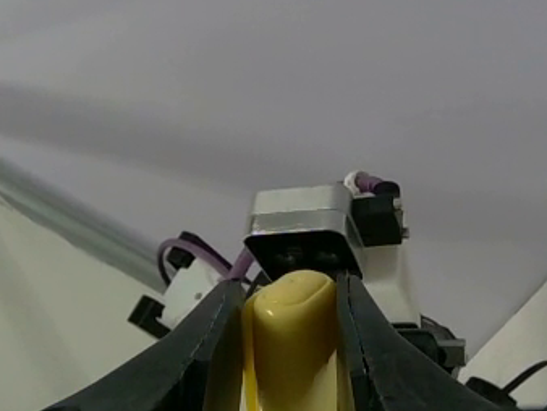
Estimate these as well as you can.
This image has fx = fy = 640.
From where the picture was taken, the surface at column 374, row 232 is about 25.3 centimeters away.
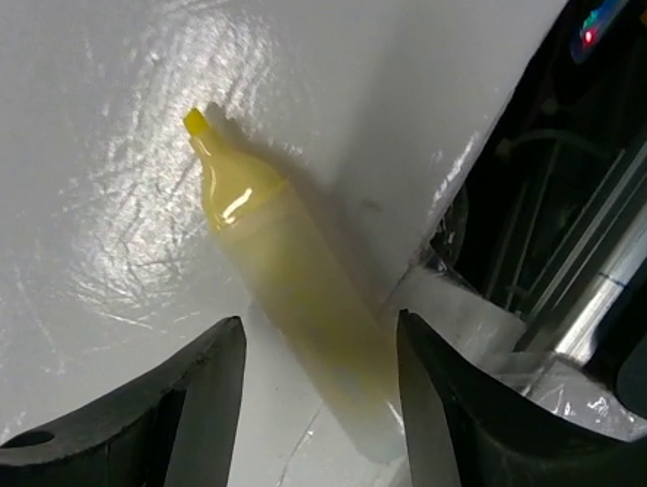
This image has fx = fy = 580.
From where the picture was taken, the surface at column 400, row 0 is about 12.6 centimeters away.
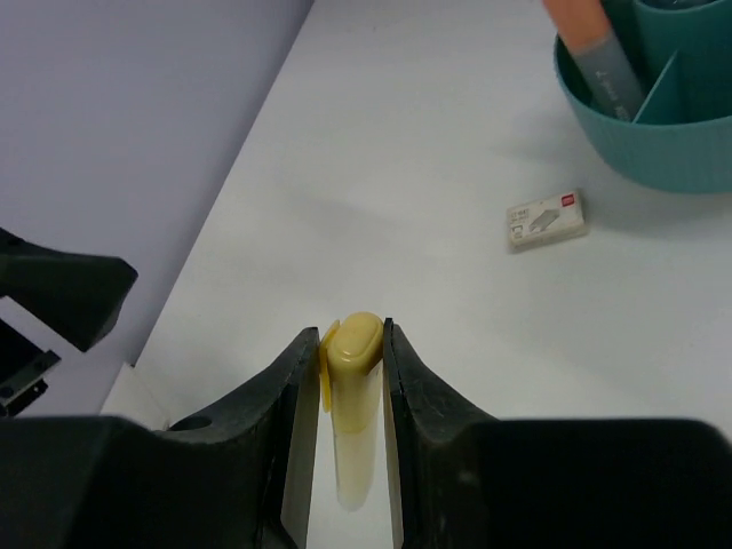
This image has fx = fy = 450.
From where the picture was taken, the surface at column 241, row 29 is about 65.3 centimeters away.
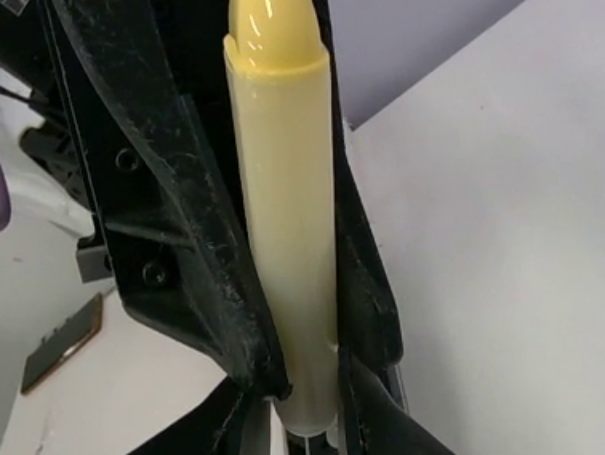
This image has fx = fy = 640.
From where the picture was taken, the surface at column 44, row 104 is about 26.5 centimeters away.
